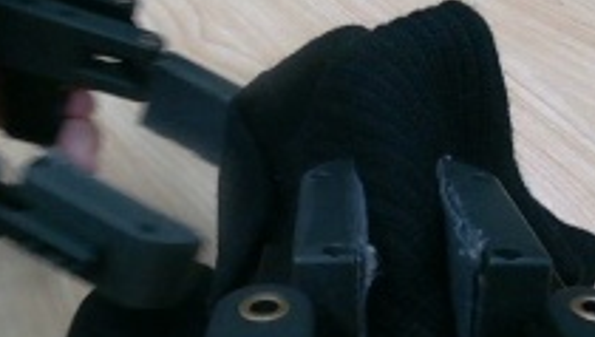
Order the point at (89, 199) and the point at (327, 321) by distance to the camera: which is closest?
point at (327, 321)
How far back from the lens is the black knit cloth near (386, 103) (inches)?
4
What is the distance between the camera and the point at (103, 72) (inches)?
7
how far away is the point at (276, 276) from the camera in this shot
[inches]
4
Depth to the point at (247, 324), please. [inches]
3
Looking at this photo, what's the depth of the point at (239, 310) (inches)?
3
Find the depth of the point at (559, 131). [inches]
11
Please estimate how far the point at (103, 72) lies from the point at (276, 276). [inches]
4
